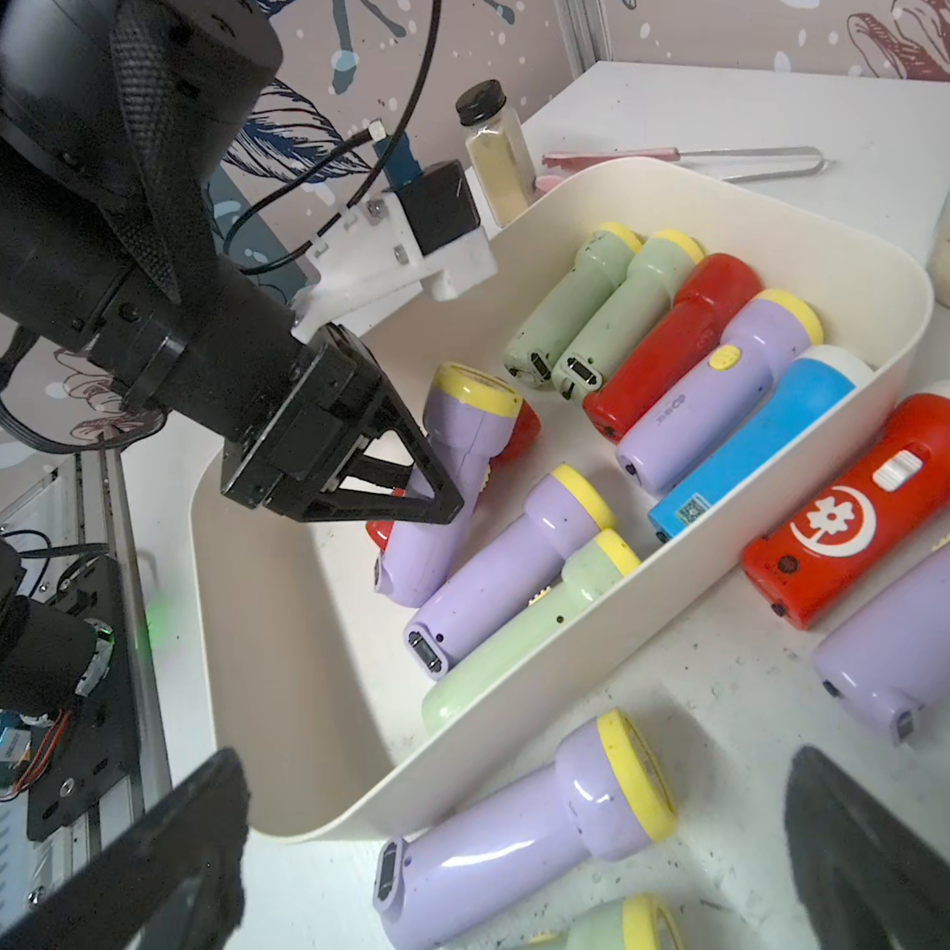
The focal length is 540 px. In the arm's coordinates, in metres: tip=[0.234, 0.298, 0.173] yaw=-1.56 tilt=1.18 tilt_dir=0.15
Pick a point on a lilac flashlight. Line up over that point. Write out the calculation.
Lilac flashlight: pixel (566, 511)
Where the gripper would land: (652, 869)
Gap right in the image ≈ -0.016 m
Gap up in the image ≈ 0.133 m
Image right, in the arm's axes = (cos(yaw), sin(yaw)) = (cos(-1.56), sin(-1.56)) = (0.011, -1.000)
Image up, in the arm's axes = (-sin(yaw), cos(yaw)) = (1.000, 0.011)
Move = gap right × image right + gap up × image up = -0.016 × (0.011, -1.000) + 0.133 × (1.000, 0.011) = (0.133, 0.017) m
Goal = tip + move = (0.234, 0.298) + (0.133, 0.017) = (0.367, 0.315) m
Length of the move = √(0.133² + 0.017²) = 0.134 m
Lined up already (within 0.02 m)? 0.134 ≥ 0.02, so no
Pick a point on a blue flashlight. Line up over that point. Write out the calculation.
Blue flashlight: pixel (827, 371)
Where the gripper would land: (652, 869)
Gap right in the image ≈ 0.115 m
Gap up in the image ≈ 0.171 m
Image right, in the arm's axes = (cos(yaw), sin(yaw)) = (cos(-1.56), sin(-1.56)) = (0.011, -1.000)
Image up, in the arm's axes = (-sin(yaw), cos(yaw)) = (1.000, 0.011)
Move = gap right × image right + gap up × image up = 0.115 × (0.011, -1.000) + 0.171 × (1.000, 0.011) = (0.172, -0.113) m
Goal = tip + move = (0.234, 0.298) + (0.172, -0.113) = (0.406, 0.185) m
Length of the move = √(0.172² + (-0.113)²) = 0.206 m
Lined up already (within 0.02 m)? 0.206 ≥ 0.02, so no
